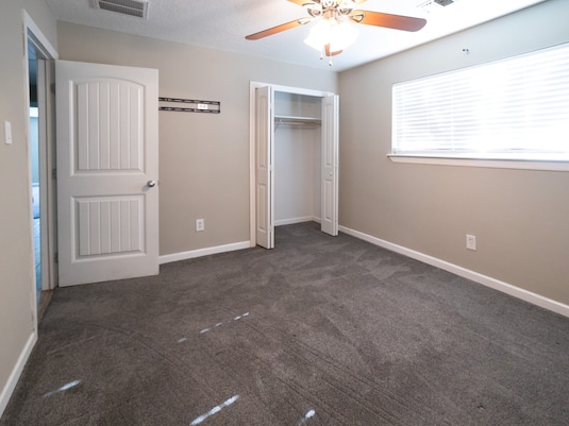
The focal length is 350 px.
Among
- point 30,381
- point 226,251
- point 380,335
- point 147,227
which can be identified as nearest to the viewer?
point 30,381

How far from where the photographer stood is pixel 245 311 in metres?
2.76

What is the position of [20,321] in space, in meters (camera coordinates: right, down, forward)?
(-1.50, 0.62, 2.09)

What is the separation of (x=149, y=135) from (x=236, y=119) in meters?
1.16

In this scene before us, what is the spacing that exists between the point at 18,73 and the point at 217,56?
2.27 metres

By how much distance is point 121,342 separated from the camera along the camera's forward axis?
2334 millimetres

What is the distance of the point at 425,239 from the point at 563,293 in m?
1.38

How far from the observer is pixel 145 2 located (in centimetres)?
288

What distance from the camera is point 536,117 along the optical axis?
2.77 metres

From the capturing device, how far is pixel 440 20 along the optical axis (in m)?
3.07

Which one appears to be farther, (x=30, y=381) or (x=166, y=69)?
(x=166, y=69)

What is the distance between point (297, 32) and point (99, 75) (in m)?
1.87

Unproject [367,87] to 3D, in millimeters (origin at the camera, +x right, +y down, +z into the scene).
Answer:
(1080, -1627, 4546)

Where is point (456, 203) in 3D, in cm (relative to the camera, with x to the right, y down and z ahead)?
(172, -10, 347)

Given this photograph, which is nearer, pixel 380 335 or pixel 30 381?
pixel 30 381

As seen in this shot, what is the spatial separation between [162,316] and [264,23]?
2662 millimetres

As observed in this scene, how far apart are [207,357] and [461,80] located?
3.32 meters

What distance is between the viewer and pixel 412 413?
166cm

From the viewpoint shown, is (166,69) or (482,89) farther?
(166,69)

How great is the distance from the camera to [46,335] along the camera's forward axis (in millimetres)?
2441

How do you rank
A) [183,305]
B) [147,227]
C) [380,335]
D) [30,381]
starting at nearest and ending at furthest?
[30,381]
[380,335]
[183,305]
[147,227]

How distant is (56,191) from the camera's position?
127 inches

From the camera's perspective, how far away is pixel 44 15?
9.38 ft
